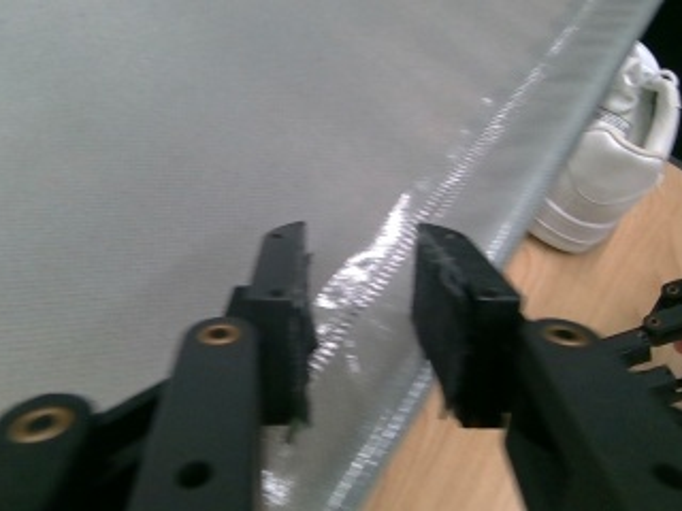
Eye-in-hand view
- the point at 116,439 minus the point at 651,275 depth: -340 mm
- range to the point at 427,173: 149 mm
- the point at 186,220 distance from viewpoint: 121 mm
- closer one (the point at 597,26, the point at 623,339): the point at 597,26
